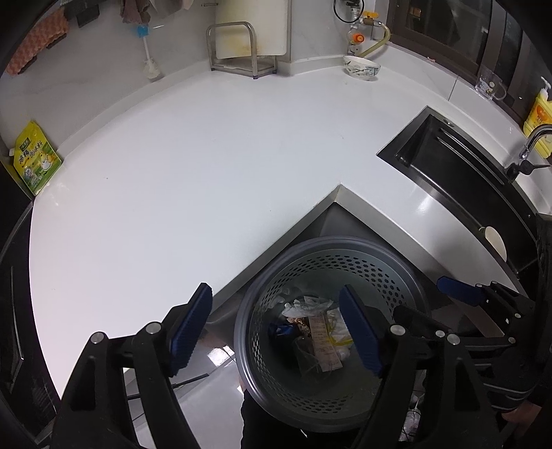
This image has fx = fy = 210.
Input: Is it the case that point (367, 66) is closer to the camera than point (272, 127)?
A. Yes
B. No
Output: B
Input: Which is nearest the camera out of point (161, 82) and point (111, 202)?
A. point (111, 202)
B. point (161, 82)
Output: A
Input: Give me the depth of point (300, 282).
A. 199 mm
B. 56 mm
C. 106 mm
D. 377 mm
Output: D
